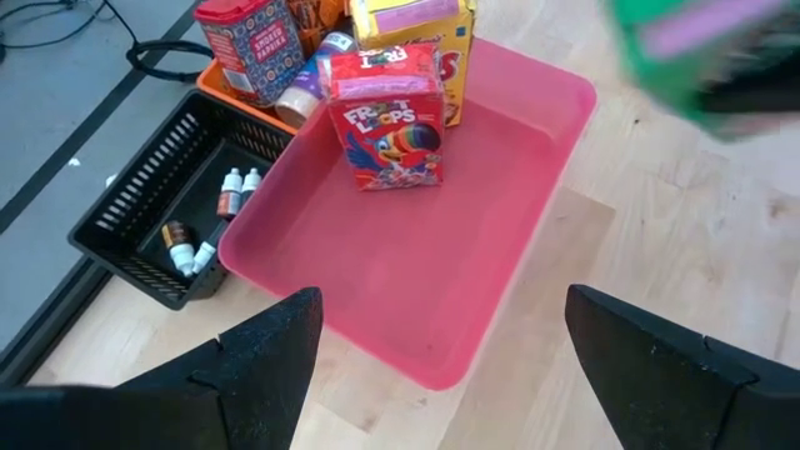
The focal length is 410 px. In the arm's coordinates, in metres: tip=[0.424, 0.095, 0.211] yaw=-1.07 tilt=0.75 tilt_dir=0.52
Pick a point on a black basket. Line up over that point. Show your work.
Black basket: at (209, 133)
Spot straight below the gripper: (422, 363)
Error right in the picture ≈ -0.189 m
Error up in the picture ≈ 0.195 m
Picture right, in the arm's axes = (cos(yaw), sin(yaw)) = (cos(-1.07), sin(-1.07)) = (0.480, -0.877)
Picture up, in the arm's axes = (-sin(yaw), cos(yaw)) = (0.877, 0.480)
Move = error right · picture right + error up · picture up = -0.189 · (0.480, -0.877) + 0.195 · (0.877, 0.480) = (0.080, 0.259) m
Goal = tip + move = (0.424, 0.095) + (0.080, 0.259) = (0.504, 0.354) m
Length of the move = √(0.080² + 0.259²) = 0.271 m
Lined up before moving (within 0.02 m)? 0.271 ≥ 0.02, so no
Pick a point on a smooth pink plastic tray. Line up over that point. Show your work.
Smooth pink plastic tray: at (409, 251)
Spot straight below the gripper: (422, 363)
Error right in the picture ≈ -0.009 m
Error up in the picture ≈ 0.087 m
Picture right, in the arm's axes = (cos(yaw), sin(yaw)) = (cos(-1.07), sin(-1.07)) = (0.480, -0.877)
Picture up, in the arm's axes = (-sin(yaw), cos(yaw)) = (0.877, 0.480)
Move = error right · picture right + error up · picture up = -0.009 · (0.480, -0.877) + 0.087 · (0.877, 0.480) = (0.072, 0.050) m
Goal = tip + move = (0.424, 0.095) + (0.072, 0.050) = (0.496, 0.145) m
Length of the move = √(0.072² + 0.050²) = 0.088 m
Lined up before moving (within 0.02 m)? 0.088 ≥ 0.02, so no
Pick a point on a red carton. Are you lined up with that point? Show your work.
Red carton: at (384, 81)
Spot straight below the gripper: (422, 363)
Error right in the picture ≈ -0.023 m
Error up in the picture ≈ 0.147 m
Picture right, in the arm's axes = (cos(yaw), sin(yaw)) = (cos(-1.07), sin(-1.07)) = (0.480, -0.877)
Picture up, in the arm's axes = (-sin(yaw), cos(yaw)) = (0.877, 0.480)
Move = error right · picture right + error up · picture up = -0.023 · (0.480, -0.877) + 0.147 · (0.877, 0.480) = (0.118, 0.091) m
Goal = tip + move = (0.424, 0.095) + (0.118, 0.091) = (0.542, 0.186) m
Length of the move = √(0.118² + 0.091²) = 0.149 m
Lined up (within 0.02 m)? 0.149 ≥ 0.02, so no
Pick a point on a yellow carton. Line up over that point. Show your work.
Yellow carton: at (395, 23)
Spot straight below the gripper: (422, 363)
Error right in the picture ≈ -0.017 m
Error up in the picture ≈ 0.196 m
Picture right, in the arm's axes = (cos(yaw), sin(yaw)) = (cos(-1.07), sin(-1.07)) = (0.480, -0.877)
Picture up, in the arm's axes = (-sin(yaw), cos(yaw)) = (0.877, 0.480)
Move = error right · picture right + error up · picture up = -0.017 · (0.480, -0.877) + 0.196 · (0.877, 0.480) = (0.164, 0.109) m
Goal = tip + move = (0.424, 0.095) + (0.164, 0.109) = (0.588, 0.204) m
Length of the move = √(0.164² + 0.109²) = 0.197 m
Lined up before moving (within 0.02 m)? 0.197 ≥ 0.02, so no
